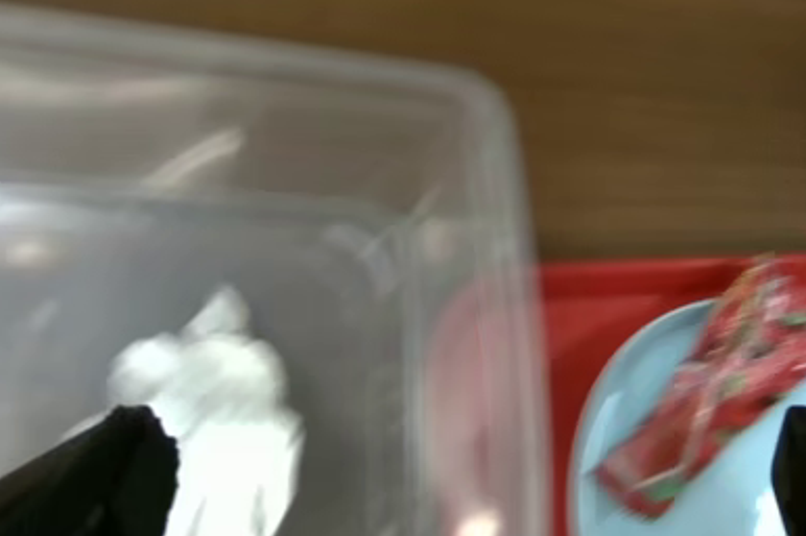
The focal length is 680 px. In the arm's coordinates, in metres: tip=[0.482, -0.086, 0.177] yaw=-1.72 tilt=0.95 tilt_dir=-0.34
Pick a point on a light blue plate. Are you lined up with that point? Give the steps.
Light blue plate: pixel (717, 534)
Spot straight below the gripper: (342, 501)
Error right in the picture ≈ 0.157 m
Error up in the picture ≈ -0.009 m
Picture right, in the arm's axes = (cos(yaw), sin(yaw)) = (cos(-1.72), sin(-1.72)) = (-0.149, -0.989)
Picture up, in the arm's axes = (-sin(yaw), cos(yaw)) = (0.989, -0.149)
Move = error right × picture right + error up × picture up = 0.157 × (-0.149, -0.989) + (-0.009) × (0.989, -0.149) = (-0.032, -0.154) m
Target = tip + move = (0.482, -0.086) + (-0.032, -0.154) = (0.450, -0.240) m
Distance to move = √((-0.032)² + (-0.154)²) = 0.157 m
Lined up (within 0.02 m)? 0.157 ≥ 0.02, so no
